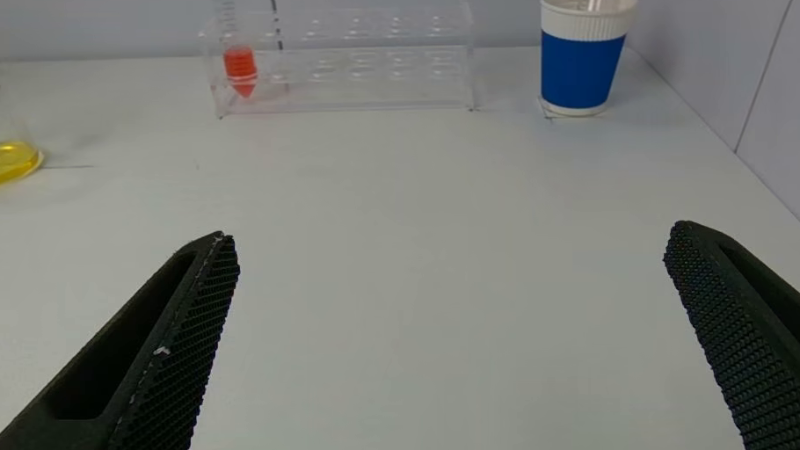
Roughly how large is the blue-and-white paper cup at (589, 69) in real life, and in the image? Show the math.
True span ≈ 8.6 cm
Edges: (589, 10), (589, 114)
Span in pixels = 114 - 10 = 104 px
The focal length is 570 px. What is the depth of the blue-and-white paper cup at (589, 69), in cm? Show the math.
Distance = focal length · true span / span in pixels = 570 · 8.6 / 104 = 47.1 cm
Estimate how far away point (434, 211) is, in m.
0.391
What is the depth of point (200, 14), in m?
0.647
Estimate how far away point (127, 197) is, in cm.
41.7
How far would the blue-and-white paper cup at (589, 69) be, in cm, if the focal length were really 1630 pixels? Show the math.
Distance = focal length · true span / span in pixels = 1630 · 8.6 / 104 = 134.8 cm
